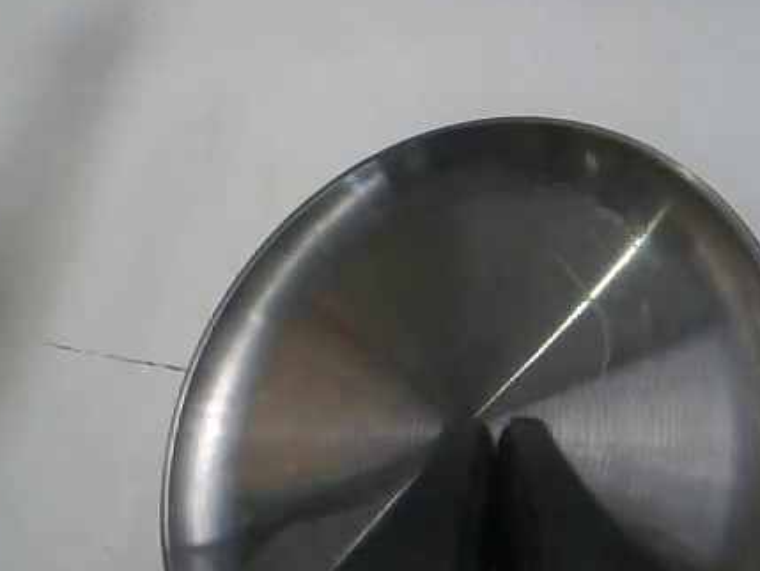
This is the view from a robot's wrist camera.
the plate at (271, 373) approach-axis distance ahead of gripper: 24.2 cm.
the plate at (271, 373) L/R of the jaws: Left.
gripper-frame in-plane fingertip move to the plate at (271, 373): Left by 8.9 cm and down by 9.5 cm.
